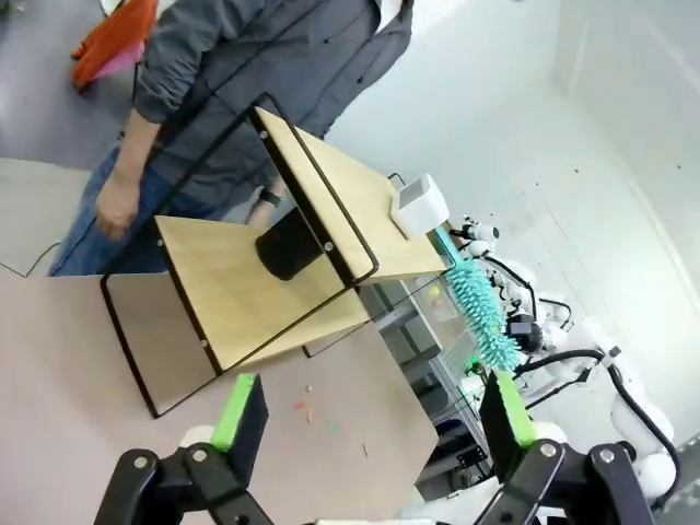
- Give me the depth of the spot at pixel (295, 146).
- 0.38 metres
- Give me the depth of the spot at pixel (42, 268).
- 1.22 metres
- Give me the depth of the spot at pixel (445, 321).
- 2.17 metres
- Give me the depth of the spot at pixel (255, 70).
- 0.61 metres
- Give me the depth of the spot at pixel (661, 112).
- 1.81 metres
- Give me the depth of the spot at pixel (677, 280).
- 2.68 metres
